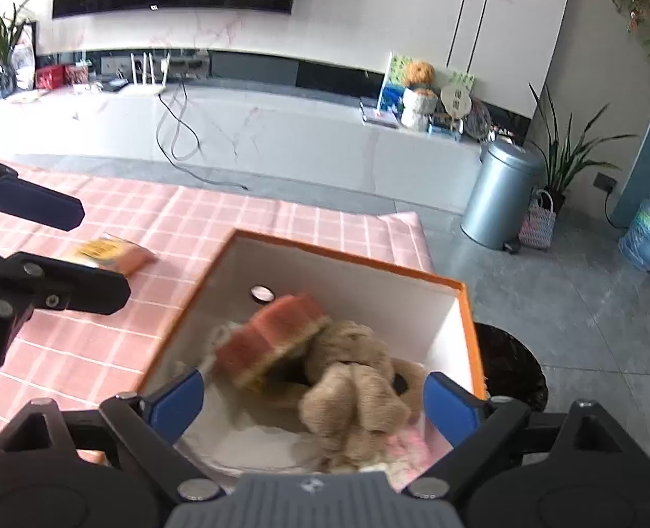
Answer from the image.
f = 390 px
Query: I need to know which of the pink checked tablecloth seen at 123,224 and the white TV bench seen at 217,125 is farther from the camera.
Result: The white TV bench.
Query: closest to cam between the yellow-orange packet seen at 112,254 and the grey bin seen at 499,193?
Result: The yellow-orange packet.
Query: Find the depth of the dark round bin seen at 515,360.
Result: About 70.1 cm.
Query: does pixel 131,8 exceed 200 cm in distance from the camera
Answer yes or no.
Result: No.
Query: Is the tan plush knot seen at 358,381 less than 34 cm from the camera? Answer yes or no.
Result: Yes.
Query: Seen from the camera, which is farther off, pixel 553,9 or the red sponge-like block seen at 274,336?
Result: Pixel 553,9.
